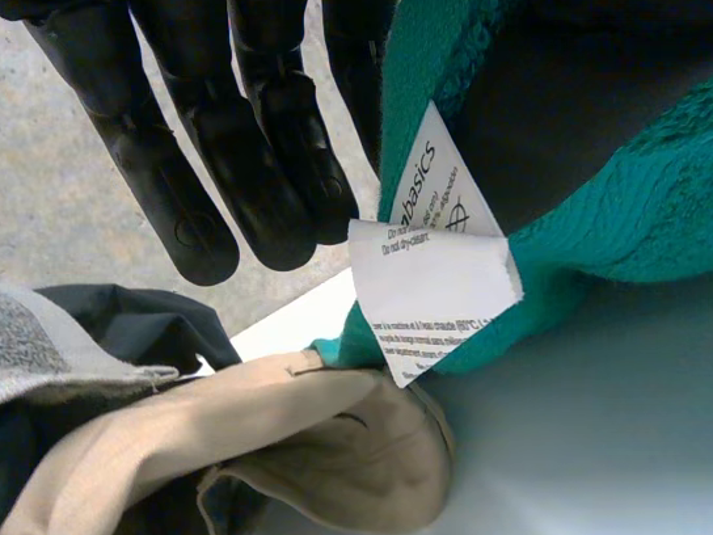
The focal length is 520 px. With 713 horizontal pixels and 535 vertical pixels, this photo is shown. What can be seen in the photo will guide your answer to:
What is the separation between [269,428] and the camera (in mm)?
176

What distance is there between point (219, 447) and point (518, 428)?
13.7cm

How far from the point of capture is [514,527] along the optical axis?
7.50 inches

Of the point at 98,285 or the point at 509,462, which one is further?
the point at 98,285

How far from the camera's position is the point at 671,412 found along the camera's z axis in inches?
8.04

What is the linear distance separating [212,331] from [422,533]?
199 millimetres

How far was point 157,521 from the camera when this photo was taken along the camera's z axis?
22.5 cm

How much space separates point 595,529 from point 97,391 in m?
0.190

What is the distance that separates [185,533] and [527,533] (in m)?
0.151

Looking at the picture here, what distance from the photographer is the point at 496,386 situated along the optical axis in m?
0.264

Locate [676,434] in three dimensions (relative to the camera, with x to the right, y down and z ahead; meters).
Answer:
(0.121, 0.063, 0.195)

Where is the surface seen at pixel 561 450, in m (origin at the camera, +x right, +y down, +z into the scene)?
(0.085, 0.076, 0.213)

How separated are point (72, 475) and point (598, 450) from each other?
7.55 inches

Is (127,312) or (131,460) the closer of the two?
(131,460)

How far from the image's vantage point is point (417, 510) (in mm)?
211

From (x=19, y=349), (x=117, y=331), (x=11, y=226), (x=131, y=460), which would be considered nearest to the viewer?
(x=131, y=460)

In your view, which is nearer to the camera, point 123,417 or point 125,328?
point 123,417

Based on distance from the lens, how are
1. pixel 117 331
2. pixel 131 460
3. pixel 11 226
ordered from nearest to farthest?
1. pixel 131 460
2. pixel 117 331
3. pixel 11 226

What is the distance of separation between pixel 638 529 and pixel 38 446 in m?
0.206

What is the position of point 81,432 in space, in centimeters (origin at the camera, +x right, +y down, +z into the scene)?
(-9.7, 5.8, 17.7)

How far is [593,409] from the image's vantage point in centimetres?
22.4

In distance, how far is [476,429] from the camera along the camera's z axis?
0.801 ft

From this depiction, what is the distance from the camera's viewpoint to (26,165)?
50.5 cm
